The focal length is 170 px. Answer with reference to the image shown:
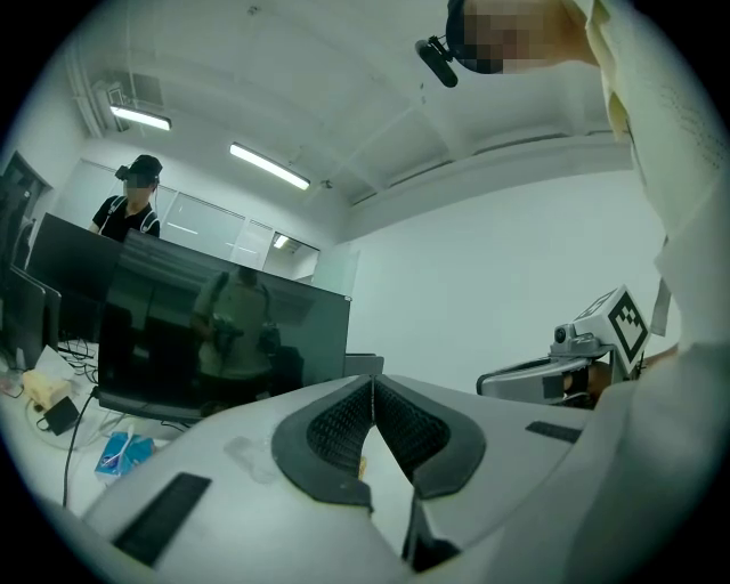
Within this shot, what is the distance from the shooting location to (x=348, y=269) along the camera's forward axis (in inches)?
100.35

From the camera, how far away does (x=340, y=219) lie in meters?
3.37

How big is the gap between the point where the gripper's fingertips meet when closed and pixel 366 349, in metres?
1.93

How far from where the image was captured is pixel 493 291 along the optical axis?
1197mm

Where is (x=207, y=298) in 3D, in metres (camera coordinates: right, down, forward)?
(-0.333, 0.016, 0.281)

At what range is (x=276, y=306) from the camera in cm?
39.0

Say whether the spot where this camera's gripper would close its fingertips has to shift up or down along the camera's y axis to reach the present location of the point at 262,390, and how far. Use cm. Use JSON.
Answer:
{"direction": "down", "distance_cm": 18.0}

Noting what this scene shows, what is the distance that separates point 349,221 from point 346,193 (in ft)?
2.05

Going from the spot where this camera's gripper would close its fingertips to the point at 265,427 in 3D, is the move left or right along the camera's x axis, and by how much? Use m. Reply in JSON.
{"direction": "left", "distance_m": 0.044}

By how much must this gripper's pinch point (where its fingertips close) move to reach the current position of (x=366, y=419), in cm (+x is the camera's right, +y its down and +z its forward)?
(-0.8, 2.9, -1.5)

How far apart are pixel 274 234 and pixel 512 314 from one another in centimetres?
323.6

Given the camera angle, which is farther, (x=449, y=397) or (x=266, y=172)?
(x=266, y=172)

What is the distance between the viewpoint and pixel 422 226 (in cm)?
191.6

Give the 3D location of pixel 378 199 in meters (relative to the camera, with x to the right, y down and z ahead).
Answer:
(0.202, -1.684, 2.919)

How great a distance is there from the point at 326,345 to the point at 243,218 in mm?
2818

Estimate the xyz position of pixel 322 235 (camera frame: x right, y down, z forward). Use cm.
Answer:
(-85.2, -105.4, 312.2)

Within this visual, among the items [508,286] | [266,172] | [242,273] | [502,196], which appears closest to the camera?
[242,273]

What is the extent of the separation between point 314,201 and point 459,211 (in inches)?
100.99

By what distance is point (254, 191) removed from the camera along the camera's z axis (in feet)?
7.48

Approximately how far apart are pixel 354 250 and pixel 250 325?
2.46 metres

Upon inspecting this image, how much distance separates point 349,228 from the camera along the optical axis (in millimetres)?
3293

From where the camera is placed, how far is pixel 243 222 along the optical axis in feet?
7.30

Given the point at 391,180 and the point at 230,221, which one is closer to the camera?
the point at 230,221

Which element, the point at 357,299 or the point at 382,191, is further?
the point at 382,191

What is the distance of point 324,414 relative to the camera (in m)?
0.06

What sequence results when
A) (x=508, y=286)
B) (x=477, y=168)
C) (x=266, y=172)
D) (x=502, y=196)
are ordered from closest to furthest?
1. (x=508, y=286)
2. (x=502, y=196)
3. (x=477, y=168)
4. (x=266, y=172)

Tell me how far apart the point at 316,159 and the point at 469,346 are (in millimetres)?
3241
